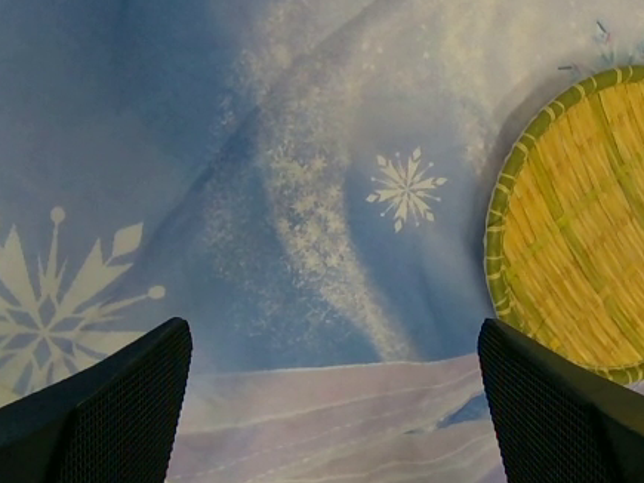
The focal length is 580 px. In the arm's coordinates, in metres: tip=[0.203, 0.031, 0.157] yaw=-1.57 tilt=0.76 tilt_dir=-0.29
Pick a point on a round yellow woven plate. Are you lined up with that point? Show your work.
Round yellow woven plate: at (622, 215)
Where the gripper would land, going straight down: (258, 256)
Offset right in the image ≈ 0.204 m
Offset up in the image ≈ 0.018 m
Image right, in the arm's axes = (cos(yaw), sin(yaw)) = (cos(-1.57), sin(-1.57)) = (0.001, -1.000)
Image up, in the arm's axes = (-sin(yaw), cos(yaw)) = (1.000, 0.001)
Move = offset right × image right + offset up × image up = 0.204 × (0.001, -1.000) + 0.018 × (1.000, 0.001) = (0.018, -0.204) m
Target = tip + move = (0.203, 0.031) + (0.018, -0.204) = (0.221, -0.173) m
Distance to move = √(0.018² + (-0.204)²) = 0.205 m
Lined up (within 0.02 m)? 0.205 ≥ 0.02, so no
